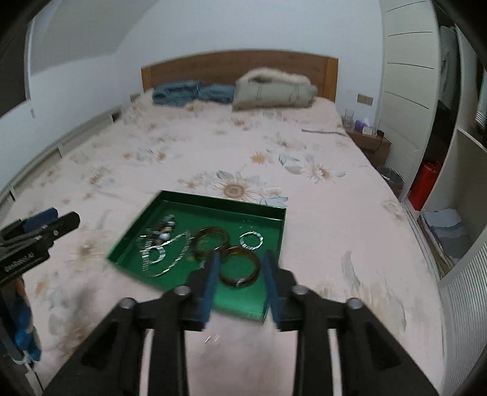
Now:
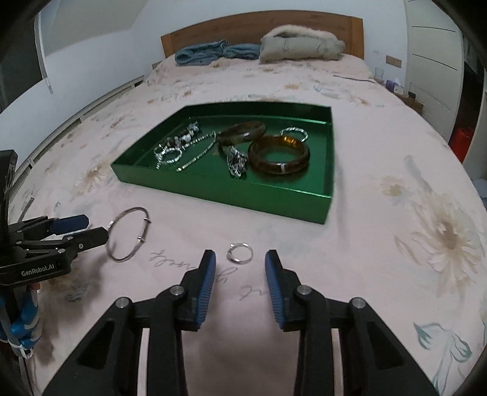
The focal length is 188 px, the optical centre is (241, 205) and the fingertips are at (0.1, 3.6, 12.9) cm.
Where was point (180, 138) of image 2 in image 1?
[160, 235]
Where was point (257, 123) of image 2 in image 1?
[222, 231]
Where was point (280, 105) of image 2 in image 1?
[243, 204]
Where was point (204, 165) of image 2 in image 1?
[181, 273]
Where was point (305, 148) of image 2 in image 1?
[257, 262]
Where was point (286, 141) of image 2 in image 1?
[243, 252]
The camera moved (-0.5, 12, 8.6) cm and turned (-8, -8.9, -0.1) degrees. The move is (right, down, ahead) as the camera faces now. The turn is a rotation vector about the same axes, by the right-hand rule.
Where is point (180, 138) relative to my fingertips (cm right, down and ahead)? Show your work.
Match in image 1: (160, 235)
Lens distortion: too large to triangulate
Depth ~ 28.3 cm
Right of the camera ~ -10.1 cm
Down from the camera ~ -10.9 cm
From the fingertips = (right, down, depth) - fingertips = (-10.1, -10.9, 28.3) - (0.1, 3.6, 12.9) = (-10.2, -14.5, 15.4) cm
Between the fingers? no
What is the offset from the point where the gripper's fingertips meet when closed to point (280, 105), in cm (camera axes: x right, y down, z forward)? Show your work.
Match in image 1: (243, 204)
Lens distortion: too large to triangulate
Depth ~ 28.6 cm
Right of the camera ~ 6.7 cm
Down from the camera ~ -17.1 cm
From the fingertips = (right, down, depth) - fingertips = (6.7, -17.1, 28.6) - (0.1, 3.6, 12.9) = (6.6, -20.7, 15.7) cm
Between the fingers? no
